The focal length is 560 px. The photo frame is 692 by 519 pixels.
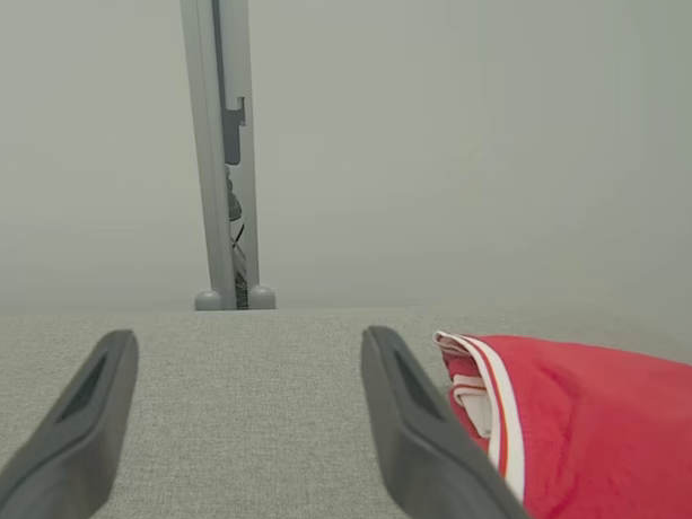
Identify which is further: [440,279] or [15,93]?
[440,279]

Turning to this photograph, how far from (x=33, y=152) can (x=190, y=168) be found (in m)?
0.20

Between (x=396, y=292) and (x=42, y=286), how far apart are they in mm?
505

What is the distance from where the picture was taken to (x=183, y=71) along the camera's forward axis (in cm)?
65.7

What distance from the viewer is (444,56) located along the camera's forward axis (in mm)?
693

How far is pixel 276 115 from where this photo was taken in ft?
2.28

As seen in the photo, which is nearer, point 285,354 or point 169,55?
point 285,354

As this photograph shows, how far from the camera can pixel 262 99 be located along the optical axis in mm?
685

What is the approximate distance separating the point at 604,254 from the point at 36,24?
78.4cm

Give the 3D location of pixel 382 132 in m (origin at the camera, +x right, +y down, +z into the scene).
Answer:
(0.040, -0.157, 0.720)

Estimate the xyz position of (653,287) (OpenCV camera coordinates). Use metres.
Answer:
(0.419, 0.041, 0.855)

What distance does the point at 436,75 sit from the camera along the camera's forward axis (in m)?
0.70

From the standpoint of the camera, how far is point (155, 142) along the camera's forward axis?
0.68 m

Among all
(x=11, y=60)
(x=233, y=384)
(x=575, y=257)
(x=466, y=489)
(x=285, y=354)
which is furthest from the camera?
(x=575, y=257)

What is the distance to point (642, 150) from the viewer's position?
769 mm

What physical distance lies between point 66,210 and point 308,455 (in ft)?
1.80

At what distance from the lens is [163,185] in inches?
27.73

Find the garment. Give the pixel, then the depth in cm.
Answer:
[683, 489], 25.4 cm
